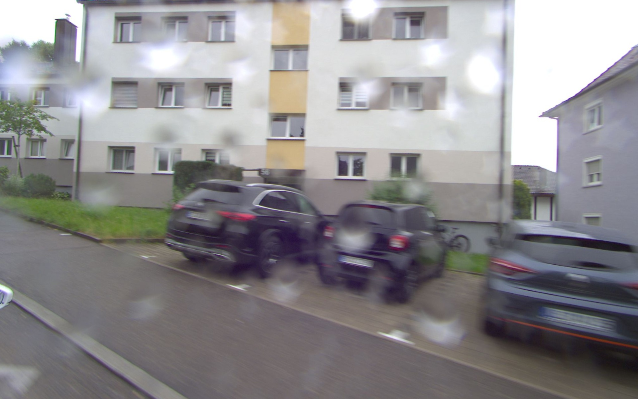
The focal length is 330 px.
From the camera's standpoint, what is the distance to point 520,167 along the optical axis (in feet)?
127

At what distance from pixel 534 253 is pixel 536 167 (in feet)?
138

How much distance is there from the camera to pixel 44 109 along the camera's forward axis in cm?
1822

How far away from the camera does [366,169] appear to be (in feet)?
43.6

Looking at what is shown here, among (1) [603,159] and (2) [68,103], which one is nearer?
(1) [603,159]

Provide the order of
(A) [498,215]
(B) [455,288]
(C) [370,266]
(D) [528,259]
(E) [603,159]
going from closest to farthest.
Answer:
(D) [528,259] → (C) [370,266] → (B) [455,288] → (A) [498,215] → (E) [603,159]

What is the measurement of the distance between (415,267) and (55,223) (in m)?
8.30

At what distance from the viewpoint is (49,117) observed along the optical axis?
1621 cm

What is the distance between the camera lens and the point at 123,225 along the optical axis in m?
7.74

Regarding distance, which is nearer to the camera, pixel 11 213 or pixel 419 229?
pixel 419 229

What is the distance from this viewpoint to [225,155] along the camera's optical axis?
46.0ft

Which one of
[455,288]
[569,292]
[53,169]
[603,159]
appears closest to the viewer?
[569,292]

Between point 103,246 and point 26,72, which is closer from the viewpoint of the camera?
point 103,246

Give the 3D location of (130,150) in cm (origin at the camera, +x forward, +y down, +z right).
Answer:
(1451, -246, -842)

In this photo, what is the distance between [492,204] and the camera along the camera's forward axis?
1261 cm

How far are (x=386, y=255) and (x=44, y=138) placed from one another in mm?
21366

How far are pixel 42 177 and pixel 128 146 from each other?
14.2 ft

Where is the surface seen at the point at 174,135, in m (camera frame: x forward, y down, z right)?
(13.96, -2.99, -6.22)

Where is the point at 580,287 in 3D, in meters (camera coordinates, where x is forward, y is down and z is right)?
(3.34, 0.78, 2.64)

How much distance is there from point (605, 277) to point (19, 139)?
71.4ft

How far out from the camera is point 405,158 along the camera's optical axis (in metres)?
13.2

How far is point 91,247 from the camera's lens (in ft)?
21.4

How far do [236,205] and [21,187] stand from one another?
559 inches
